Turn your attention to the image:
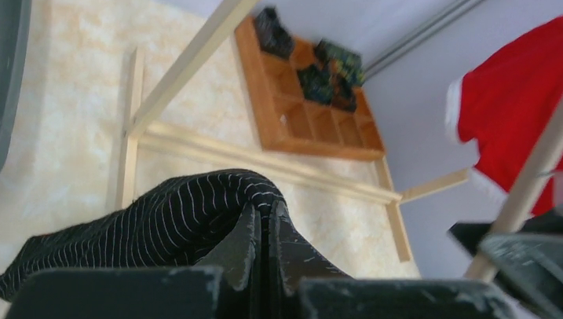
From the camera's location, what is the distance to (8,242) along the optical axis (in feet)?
0.963

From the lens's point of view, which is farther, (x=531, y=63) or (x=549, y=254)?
(x=531, y=63)

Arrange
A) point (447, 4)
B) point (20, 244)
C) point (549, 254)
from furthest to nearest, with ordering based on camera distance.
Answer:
1. point (447, 4)
2. point (20, 244)
3. point (549, 254)

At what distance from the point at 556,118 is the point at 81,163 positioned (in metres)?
0.439

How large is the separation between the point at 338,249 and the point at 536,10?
0.630 meters

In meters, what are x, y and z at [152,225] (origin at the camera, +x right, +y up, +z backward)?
(-0.060, -0.031, -0.155)

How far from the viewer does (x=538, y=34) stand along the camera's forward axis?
0.575 metres

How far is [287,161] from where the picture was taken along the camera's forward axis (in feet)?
1.822

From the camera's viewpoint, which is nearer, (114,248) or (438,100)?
(114,248)

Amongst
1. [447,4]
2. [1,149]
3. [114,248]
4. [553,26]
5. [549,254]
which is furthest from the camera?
[447,4]

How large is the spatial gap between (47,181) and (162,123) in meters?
0.149

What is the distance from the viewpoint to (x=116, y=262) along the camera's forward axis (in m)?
0.168

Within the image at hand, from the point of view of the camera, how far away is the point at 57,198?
33.6 centimetres

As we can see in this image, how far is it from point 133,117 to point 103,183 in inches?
3.45

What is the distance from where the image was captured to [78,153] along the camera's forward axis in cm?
36.9

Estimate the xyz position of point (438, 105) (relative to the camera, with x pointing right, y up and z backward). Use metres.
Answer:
(0.376, 0.129, -0.830)

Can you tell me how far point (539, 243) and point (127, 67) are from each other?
488 millimetres

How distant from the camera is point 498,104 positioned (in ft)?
1.758

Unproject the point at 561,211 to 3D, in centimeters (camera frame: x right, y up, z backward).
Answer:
(23.2, -4.3, -28.7)

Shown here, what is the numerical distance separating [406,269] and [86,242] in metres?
0.687

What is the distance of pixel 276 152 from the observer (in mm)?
597

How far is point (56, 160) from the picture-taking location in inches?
13.79

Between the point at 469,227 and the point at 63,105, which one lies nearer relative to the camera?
the point at 469,227
